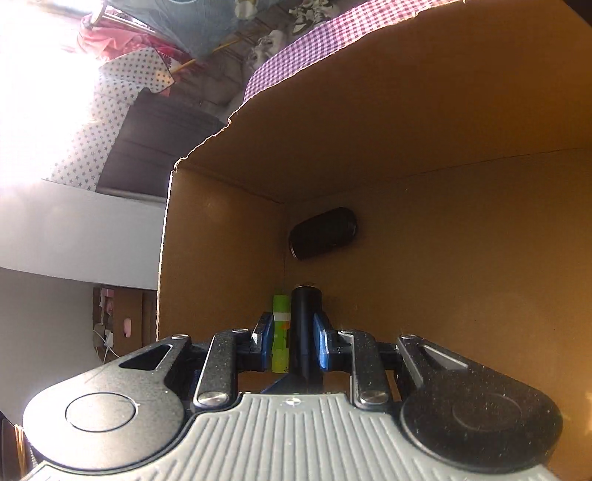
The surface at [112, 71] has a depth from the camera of 0.695 m.
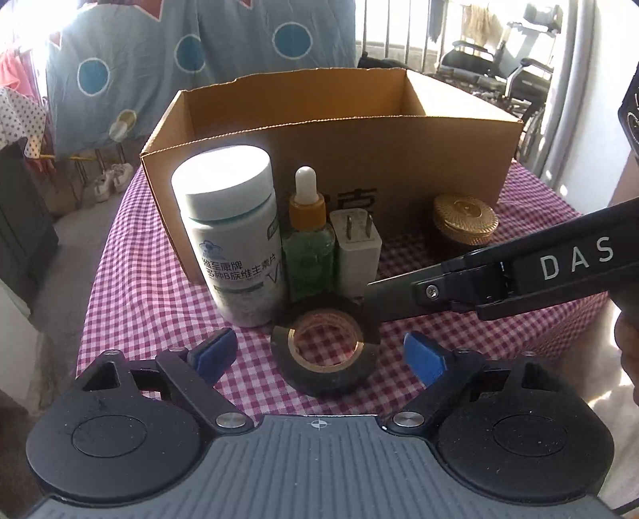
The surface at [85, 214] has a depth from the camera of 1.074 m.
